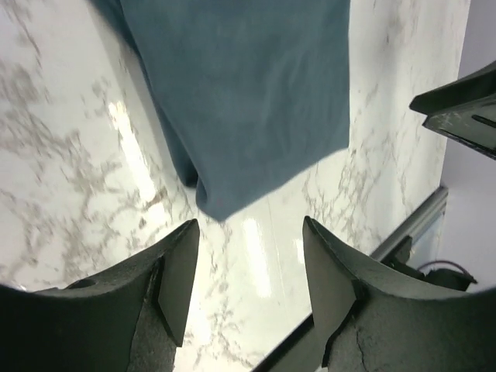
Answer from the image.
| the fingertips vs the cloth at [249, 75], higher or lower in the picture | lower |
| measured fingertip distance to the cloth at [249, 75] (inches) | 5.2 |
